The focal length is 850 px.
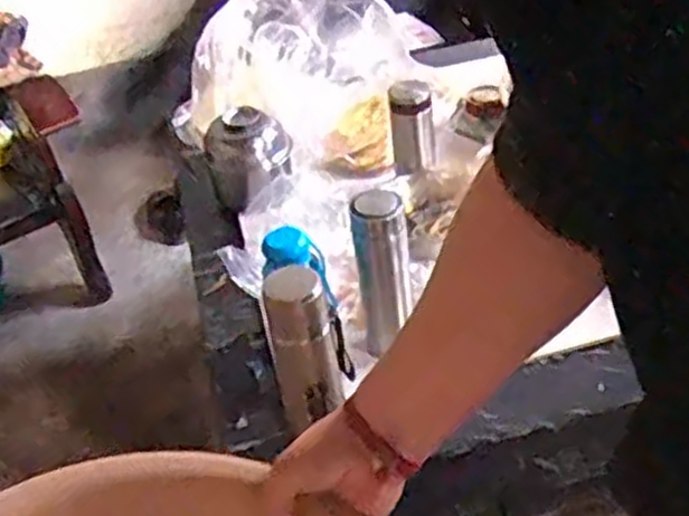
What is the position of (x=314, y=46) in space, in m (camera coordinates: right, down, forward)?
(-0.056, -0.402, 1.614)

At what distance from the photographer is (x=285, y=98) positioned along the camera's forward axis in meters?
1.59

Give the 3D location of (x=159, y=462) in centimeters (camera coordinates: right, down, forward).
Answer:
(-14.4, 15.9, 66.5)

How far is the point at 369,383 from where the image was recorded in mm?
608

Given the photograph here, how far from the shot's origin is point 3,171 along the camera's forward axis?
8.148ft

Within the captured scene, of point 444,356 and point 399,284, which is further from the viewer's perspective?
point 399,284

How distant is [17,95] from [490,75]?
1483mm

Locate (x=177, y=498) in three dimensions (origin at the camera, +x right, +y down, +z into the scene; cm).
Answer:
(-14.1, 20.4, 72.5)

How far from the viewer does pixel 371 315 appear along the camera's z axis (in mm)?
1080

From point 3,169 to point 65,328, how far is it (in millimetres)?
497

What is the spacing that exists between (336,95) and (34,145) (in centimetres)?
123.8

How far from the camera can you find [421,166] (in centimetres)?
136.2

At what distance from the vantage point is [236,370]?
3.990 ft

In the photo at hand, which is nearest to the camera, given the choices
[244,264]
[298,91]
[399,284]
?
[399,284]

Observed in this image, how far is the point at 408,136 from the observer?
135.8 cm

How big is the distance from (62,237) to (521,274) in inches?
91.33

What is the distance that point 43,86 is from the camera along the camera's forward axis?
100.58 inches

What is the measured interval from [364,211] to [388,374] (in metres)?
0.42

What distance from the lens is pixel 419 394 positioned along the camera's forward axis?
23.72 inches

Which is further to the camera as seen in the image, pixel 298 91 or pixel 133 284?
pixel 133 284

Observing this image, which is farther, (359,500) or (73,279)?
(73,279)

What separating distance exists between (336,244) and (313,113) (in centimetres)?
46.2

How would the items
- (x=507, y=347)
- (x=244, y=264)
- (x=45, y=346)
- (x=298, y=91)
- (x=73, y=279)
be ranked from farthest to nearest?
(x=73, y=279), (x=45, y=346), (x=298, y=91), (x=244, y=264), (x=507, y=347)
